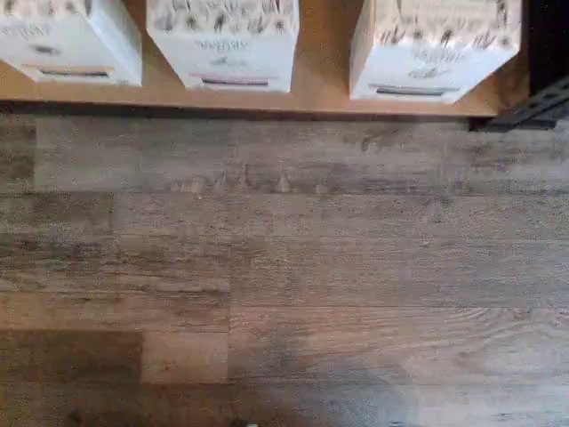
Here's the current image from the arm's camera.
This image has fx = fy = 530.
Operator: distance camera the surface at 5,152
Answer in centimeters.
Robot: It's roughly 67.6cm from the lens.
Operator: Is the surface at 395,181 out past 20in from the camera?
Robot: yep
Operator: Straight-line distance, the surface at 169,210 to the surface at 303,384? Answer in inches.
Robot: Straight line: 10.9in.
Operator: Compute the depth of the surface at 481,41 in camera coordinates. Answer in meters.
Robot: Maybe 0.436m.
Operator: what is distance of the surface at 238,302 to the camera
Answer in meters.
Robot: 0.674m.
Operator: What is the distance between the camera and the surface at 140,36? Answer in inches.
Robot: Its depth is about 23.7in.
